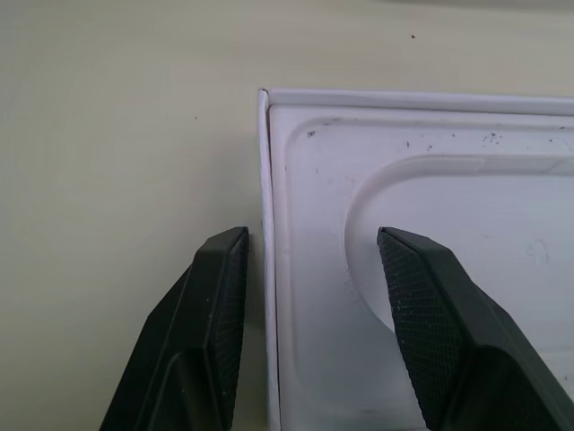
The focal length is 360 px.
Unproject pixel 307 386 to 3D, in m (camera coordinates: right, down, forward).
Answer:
(0.006, 0.042, 0.087)

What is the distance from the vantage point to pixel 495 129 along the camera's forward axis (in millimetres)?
120

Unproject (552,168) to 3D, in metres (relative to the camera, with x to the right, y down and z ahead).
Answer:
(0.096, -0.017, 0.125)

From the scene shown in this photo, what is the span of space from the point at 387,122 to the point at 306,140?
0.092 ft

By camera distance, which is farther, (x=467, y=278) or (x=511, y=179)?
(x=511, y=179)

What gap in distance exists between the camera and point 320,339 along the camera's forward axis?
91 millimetres

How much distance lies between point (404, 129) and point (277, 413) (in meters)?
0.091

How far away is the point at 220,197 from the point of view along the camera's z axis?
0.377 feet

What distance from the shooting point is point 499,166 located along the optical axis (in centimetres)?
12.1

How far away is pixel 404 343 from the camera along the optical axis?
0.265 feet

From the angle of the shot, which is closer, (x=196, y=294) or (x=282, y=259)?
(x=196, y=294)

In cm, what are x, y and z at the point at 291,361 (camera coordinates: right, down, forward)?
(0.2, 3.7, 8.9)

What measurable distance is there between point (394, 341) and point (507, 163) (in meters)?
0.074

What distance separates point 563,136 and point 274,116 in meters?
0.102

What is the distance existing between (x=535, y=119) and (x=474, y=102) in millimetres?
25

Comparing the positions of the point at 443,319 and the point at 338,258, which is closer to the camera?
the point at 443,319

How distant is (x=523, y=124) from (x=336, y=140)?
6.8 cm

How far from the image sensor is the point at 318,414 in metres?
0.086

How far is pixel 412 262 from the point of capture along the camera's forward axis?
0.257 ft

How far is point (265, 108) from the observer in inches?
4.18

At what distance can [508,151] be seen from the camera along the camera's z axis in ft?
0.388
